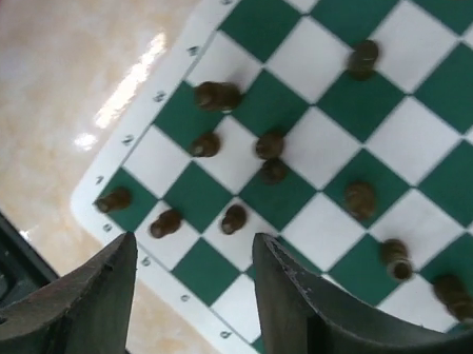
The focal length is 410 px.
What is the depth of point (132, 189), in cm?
28.8
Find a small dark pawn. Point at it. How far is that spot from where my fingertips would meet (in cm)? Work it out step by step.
Where the fingertips would meet: at (195, 241), depth ≈ 14.9 cm
Small dark pawn: at (216, 97), depth ≈ 21.3 cm
Ahead = object depth - fingertip depth = 21.3 - 14.9 = 6.4 cm
Right of the fingertips ≈ 0.9 cm
Down from the fingertips ≈ -6.6 cm
Distance = √(ahead² + right² + down²) = √(6.4² + 0.9² + (-6.6)²) = 9.2 cm
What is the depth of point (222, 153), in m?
0.265
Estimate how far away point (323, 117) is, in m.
0.242
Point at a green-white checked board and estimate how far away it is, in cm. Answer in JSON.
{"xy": [440, 130], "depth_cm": 22.7}
